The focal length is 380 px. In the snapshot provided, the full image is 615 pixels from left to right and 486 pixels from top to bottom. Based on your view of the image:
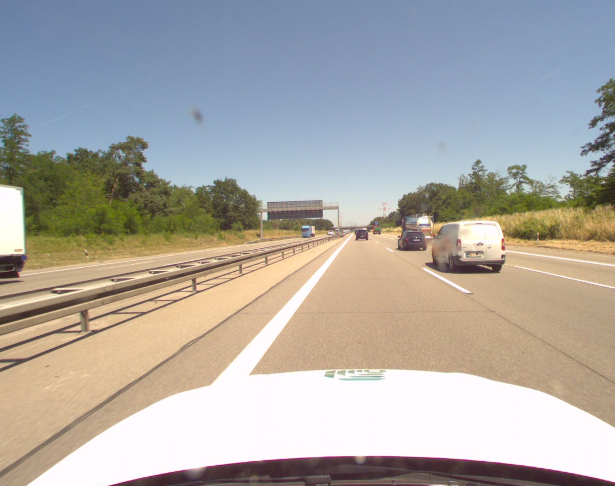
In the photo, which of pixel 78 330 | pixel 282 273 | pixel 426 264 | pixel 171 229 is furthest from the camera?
pixel 171 229

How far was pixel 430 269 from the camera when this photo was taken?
1428 cm

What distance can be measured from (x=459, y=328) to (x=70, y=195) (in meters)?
54.1

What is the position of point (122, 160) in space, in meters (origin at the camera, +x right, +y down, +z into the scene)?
(-27.92, -12.55, 61.24)

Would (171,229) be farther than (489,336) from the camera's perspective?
Yes

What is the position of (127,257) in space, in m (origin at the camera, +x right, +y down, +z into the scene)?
(-17.39, 1.35, 39.78)

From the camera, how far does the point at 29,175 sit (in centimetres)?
5269

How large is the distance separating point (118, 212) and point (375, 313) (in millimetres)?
49355

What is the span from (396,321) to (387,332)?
26.3 inches

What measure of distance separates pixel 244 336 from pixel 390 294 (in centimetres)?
420

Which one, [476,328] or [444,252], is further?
[444,252]

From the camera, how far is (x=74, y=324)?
7090mm

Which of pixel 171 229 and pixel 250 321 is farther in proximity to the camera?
pixel 171 229

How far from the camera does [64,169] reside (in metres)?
53.2

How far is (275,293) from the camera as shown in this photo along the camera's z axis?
967 centimetres

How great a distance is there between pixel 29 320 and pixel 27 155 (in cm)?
5113

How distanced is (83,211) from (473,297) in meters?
47.1

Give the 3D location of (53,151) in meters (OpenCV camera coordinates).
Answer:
(-32.32, -11.72, 52.55)

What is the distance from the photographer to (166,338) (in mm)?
5867

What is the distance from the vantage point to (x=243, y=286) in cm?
1117

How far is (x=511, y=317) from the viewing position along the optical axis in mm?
6192

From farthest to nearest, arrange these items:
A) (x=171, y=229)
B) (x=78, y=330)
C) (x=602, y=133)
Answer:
(x=171, y=229), (x=602, y=133), (x=78, y=330)

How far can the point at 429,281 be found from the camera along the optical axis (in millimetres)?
10863
